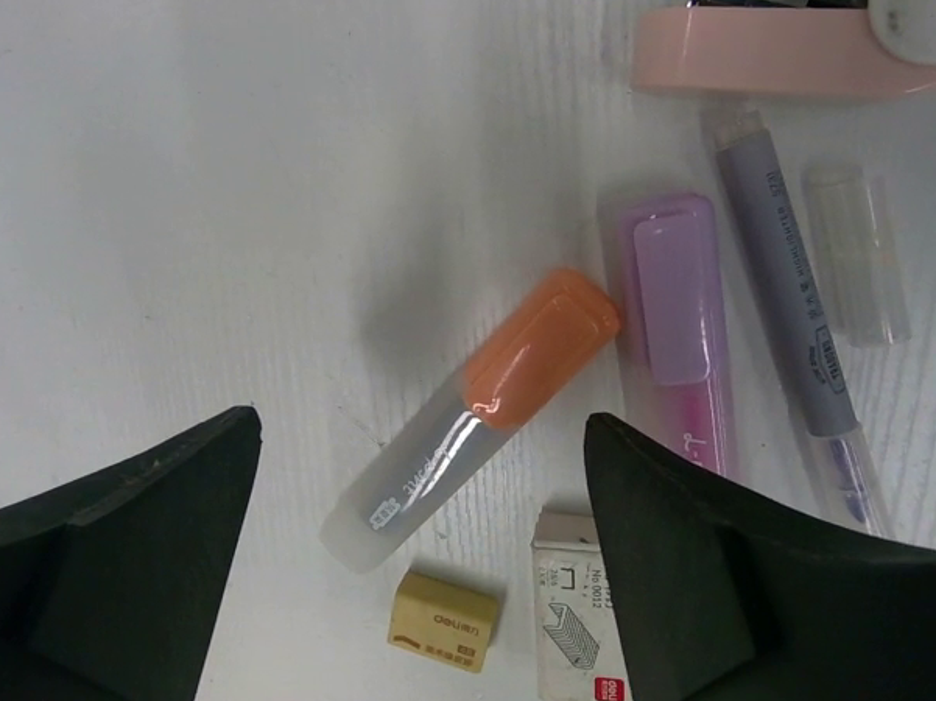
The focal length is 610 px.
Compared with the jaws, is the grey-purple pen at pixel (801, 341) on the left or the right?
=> Right, I think.
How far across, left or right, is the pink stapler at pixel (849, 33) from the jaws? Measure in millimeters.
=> Maybe 83 mm right.
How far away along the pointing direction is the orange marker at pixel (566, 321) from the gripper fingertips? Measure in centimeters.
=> I'd say 2.1 cm.
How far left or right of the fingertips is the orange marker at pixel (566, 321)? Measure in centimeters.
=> Estimate: 3.7 cm right.
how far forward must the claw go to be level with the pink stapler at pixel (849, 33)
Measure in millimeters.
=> Close to 38 mm.
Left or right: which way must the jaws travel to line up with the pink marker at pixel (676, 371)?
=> Easy: right.
